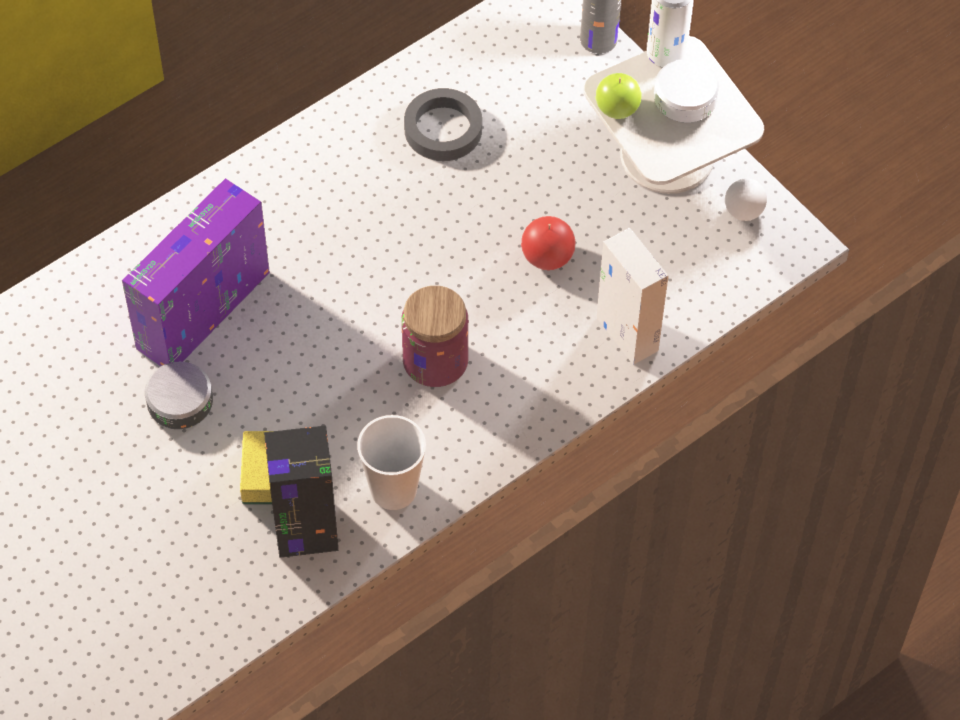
Is the can near (686, 91) less than 2.4 metres away from where the picture was taken? nope
Depth estimate for the box near (301, 491), please. Answer in a sentence. It's roughly 2.93 metres from the lens.
Checking: how far is the jar near (435, 336) from my camera right now? Answer in a sentence. I'd say 3.10 metres.
Give an estimate of the distance between the ball near (745, 199) and the box near (301, 491). Tell me briefly. About 0.77 metres apart.
